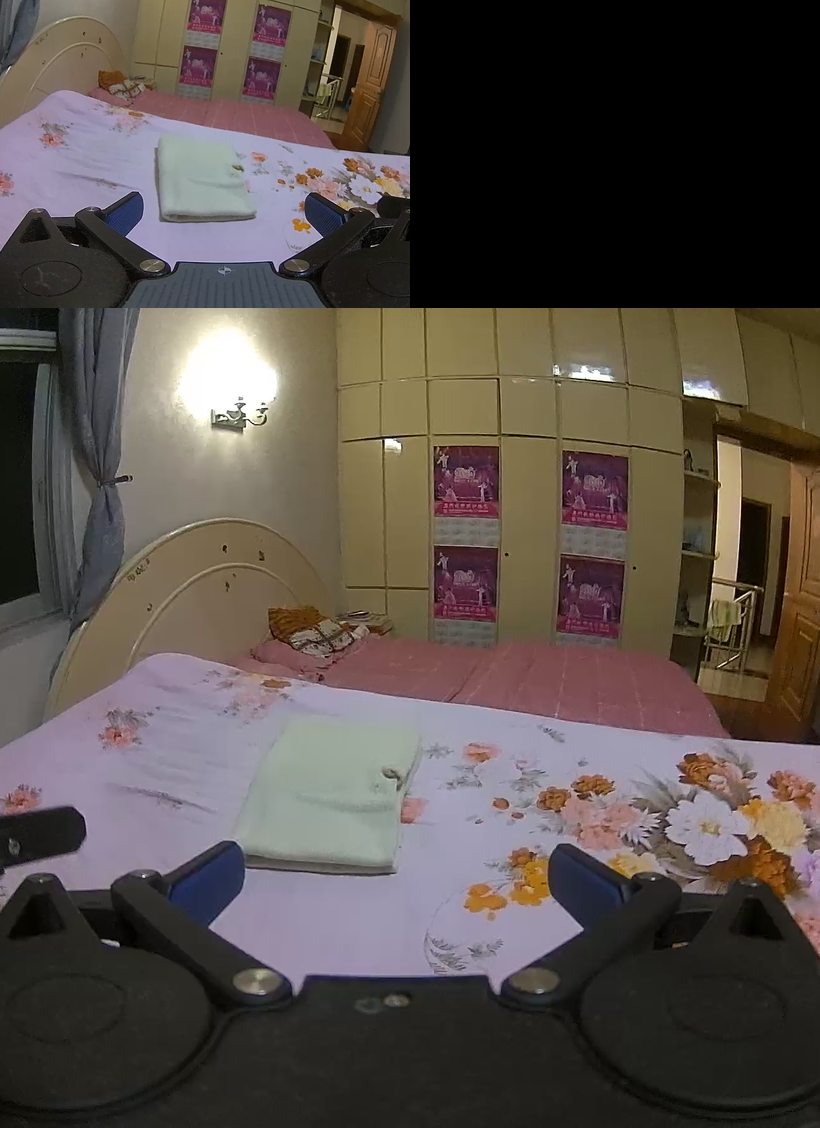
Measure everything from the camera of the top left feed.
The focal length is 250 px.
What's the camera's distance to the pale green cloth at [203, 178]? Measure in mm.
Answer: 523 mm.
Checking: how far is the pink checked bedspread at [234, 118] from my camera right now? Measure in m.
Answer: 1.922 m.
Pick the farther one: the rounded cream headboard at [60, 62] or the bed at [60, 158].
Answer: The rounded cream headboard.
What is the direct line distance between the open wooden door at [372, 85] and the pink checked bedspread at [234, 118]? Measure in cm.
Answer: 247.0 cm.
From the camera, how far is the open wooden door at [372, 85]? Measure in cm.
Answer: 314.9 cm.
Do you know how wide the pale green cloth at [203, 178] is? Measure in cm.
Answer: 19.0 cm.
